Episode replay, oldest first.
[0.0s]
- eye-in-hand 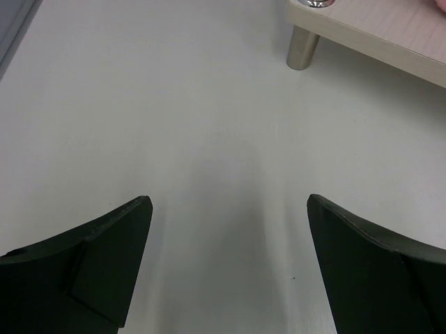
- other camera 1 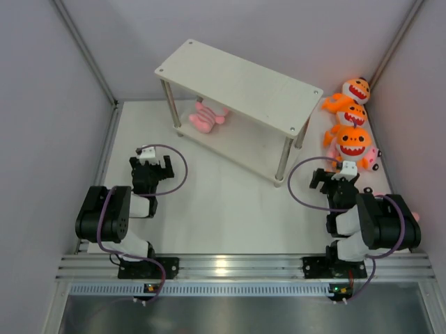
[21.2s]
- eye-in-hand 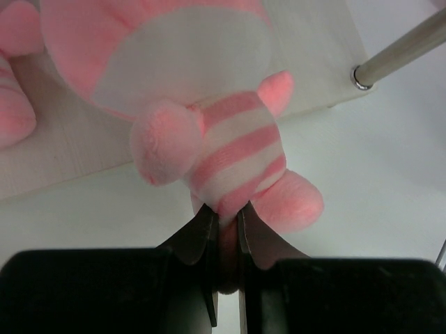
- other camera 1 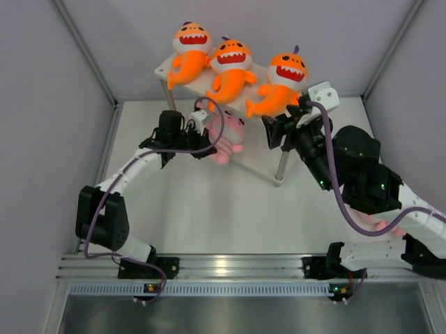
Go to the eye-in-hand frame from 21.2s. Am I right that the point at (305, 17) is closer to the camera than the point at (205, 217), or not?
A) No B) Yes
A) No
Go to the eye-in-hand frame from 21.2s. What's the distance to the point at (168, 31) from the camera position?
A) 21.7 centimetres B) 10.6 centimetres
B) 10.6 centimetres
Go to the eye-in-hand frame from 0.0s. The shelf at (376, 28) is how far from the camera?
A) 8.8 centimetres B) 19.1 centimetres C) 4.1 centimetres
B) 19.1 centimetres
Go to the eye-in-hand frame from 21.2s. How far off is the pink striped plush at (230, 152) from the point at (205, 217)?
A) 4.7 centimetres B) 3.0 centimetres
B) 3.0 centimetres
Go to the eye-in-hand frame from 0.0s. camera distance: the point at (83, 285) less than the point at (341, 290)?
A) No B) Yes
B) Yes
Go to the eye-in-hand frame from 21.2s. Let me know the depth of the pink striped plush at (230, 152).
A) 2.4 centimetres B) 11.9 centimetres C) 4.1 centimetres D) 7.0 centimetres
B) 11.9 centimetres
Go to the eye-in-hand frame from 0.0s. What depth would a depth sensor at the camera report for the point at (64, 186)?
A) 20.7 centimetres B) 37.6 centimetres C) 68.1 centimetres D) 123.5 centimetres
A) 20.7 centimetres
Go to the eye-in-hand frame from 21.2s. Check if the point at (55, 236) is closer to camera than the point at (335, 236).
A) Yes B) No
A) Yes
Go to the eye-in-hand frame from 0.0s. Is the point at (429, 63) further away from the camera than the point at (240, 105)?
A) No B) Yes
A) No
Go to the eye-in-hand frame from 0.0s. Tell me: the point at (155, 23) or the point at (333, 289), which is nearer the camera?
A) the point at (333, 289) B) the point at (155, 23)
A) the point at (333, 289)
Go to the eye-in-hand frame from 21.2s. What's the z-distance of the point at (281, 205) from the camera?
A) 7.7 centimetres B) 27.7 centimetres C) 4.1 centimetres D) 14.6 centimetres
D) 14.6 centimetres
